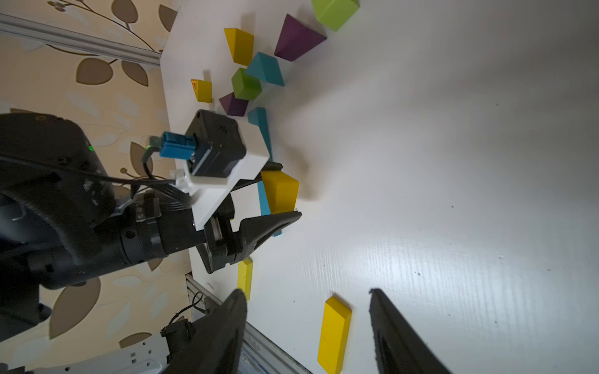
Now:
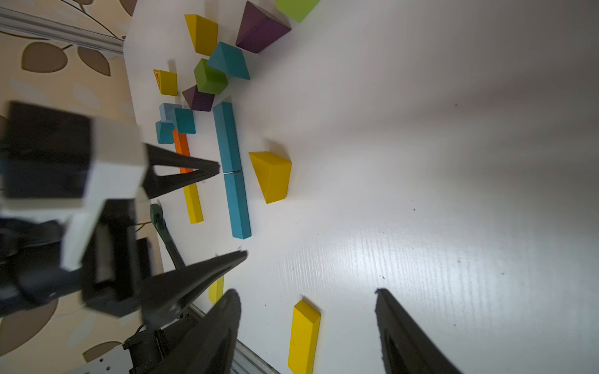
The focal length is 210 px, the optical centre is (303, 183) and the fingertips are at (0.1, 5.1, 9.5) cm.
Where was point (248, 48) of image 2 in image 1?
[285, 57]
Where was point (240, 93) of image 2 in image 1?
[274, 98]
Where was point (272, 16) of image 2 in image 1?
[310, 27]
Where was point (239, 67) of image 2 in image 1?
[274, 75]
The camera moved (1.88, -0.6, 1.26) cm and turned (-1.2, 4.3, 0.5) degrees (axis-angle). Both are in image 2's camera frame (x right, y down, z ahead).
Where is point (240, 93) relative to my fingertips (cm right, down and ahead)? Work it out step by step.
In image 1: (274, 98)
Lens distortion: small
With the camera's turn undone = (274, 98) rotated by (1.2, -4.3, -0.5) degrees = (257, 92)
Disparity in x = 257 − 240 = 17 px
Pixels from centre = 257 − 303 = -46 px
Depth = (focal length × move right − pixels from centre × move ahead) ÷ disparity = (210 × 1.88 − (-46) × 1.26) ÷ 17 = (394.8 − (-57.96)) ÷ 17 = 452.76 ÷ 17 = 26.6 cm
Right of the camera ≈ -8.0 cm
Down from the camera ≈ -10.7 cm
From the fingertips = (right, down, depth) − fingertips = (-8.0, -10.7, 26.6) − (0.1, 5.1, 9.5) = (-8.1, -15.8, 17.1) cm
Is that point where the fingertips would close? no
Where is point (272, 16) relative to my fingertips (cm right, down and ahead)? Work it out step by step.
In image 1: (310, 27)
Lens distortion: small
With the camera's turn undone = (310, 27) rotated by (1.2, -4.3, -0.5) degrees = (293, 20)
Disparity in x = 293 − 272 = 21 px
Pixels from centre = 293 − 303 = -10 px
Depth = (focal length × move right − pixels from centre × move ahead) ÷ disparity = (210 × 1.88 − (-10) × 1.26) ÷ 21 = (394.8 − (-12.6)) ÷ 21 = 407.4 ÷ 21 = 19.4 cm
Right of the camera ≈ -2.9 cm
Down from the camera ≈ -14.4 cm
From the fingertips = (right, down, depth) − fingertips = (-2.9, -14.4, 19.4) − (0.1, 5.1, 9.5) = (-3.0, -19.5, 9.9) cm
Is that point where the fingertips would close? no
